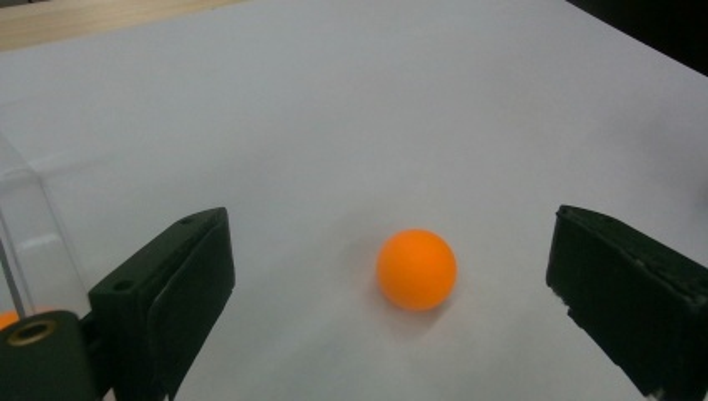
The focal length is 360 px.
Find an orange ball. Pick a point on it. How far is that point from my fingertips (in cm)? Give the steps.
Where the fingertips would meet: at (385, 224), depth ≈ 11.4 cm
Orange ball: at (416, 269), depth ≈ 16.7 cm
Forward = object depth − fingertip depth = 16.7 − 11.4 = 5.3 cm
Right of the fingertips ≈ 1.9 cm
Down from the fingertips ≈ 2.4 cm
Total distance = √(forward² + right² + down²) = √(5.3² + 1.9² + 2.4²) = 6.1 cm
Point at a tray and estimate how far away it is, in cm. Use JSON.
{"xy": [27, 226], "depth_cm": 18.4}
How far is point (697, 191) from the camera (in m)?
0.284
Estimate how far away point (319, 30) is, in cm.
32.8
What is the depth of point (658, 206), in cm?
26.8
